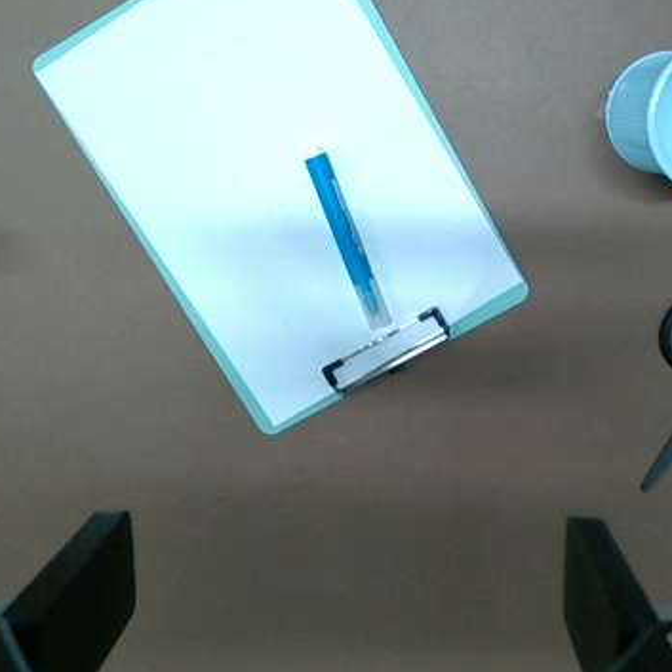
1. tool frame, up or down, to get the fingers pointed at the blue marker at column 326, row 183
up
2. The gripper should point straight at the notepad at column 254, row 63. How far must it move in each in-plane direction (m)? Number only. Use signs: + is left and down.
[+0.087, -0.158]
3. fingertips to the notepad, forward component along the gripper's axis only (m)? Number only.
0.352
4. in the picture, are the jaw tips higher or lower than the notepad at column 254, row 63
lower
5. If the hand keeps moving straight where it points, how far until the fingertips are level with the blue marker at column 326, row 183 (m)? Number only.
0.344
